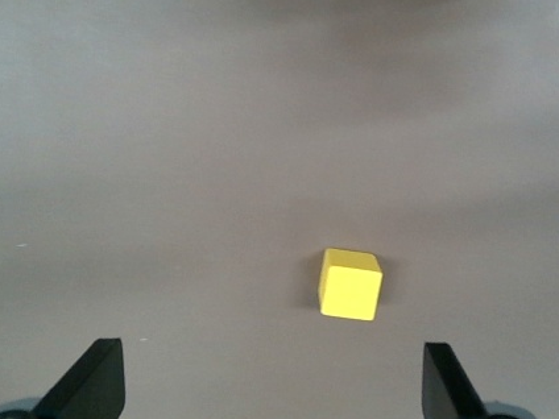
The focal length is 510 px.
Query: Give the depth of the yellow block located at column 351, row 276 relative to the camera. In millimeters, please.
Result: 469
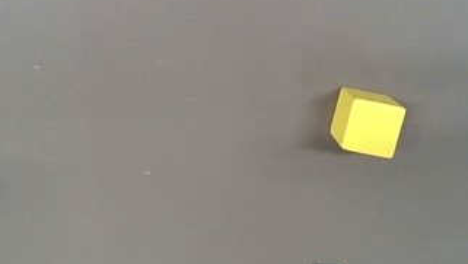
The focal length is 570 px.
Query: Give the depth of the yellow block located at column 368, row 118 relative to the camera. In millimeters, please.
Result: 511
